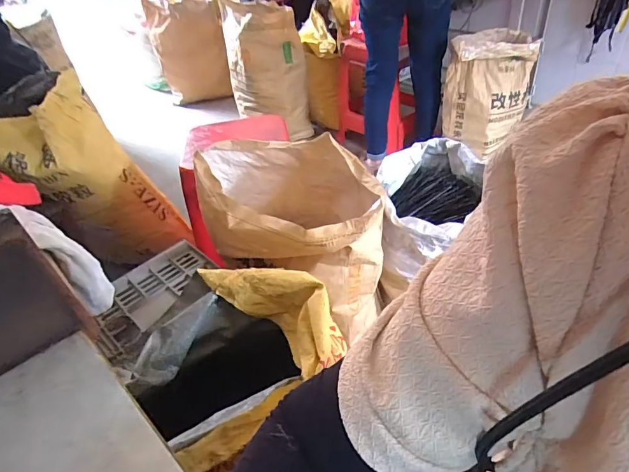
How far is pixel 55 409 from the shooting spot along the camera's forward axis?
1.101 feet

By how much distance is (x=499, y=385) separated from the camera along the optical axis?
0.561 feet

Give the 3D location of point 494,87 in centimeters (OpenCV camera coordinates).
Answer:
(76.8, -63.3, 169.2)

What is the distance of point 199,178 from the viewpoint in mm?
849

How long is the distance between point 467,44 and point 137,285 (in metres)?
1.518

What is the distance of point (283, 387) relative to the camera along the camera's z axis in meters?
0.536

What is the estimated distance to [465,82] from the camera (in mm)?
1695

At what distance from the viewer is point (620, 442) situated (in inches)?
5.49

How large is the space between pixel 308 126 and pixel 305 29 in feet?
1.559

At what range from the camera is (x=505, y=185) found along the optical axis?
0.158 m

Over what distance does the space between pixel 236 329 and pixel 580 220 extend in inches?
24.54

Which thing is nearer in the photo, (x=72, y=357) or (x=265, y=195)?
(x=72, y=357)

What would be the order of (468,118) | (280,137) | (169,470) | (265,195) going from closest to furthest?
1. (169,470)
2. (265,195)
3. (280,137)
4. (468,118)

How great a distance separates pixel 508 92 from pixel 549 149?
1.849 metres

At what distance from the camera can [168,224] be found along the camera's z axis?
146.8 centimetres

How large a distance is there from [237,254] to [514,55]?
1.511 meters

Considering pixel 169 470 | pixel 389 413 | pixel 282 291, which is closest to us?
pixel 389 413

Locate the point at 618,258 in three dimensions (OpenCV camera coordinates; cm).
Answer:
(10.7, 0.8, 13.5)

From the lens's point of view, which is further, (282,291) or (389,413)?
(282,291)

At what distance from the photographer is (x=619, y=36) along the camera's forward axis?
7.045 ft

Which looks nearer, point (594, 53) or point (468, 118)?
point (468, 118)

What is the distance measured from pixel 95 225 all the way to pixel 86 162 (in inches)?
8.01

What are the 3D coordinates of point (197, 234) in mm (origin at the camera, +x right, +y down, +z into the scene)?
(-321, -4, 1209)
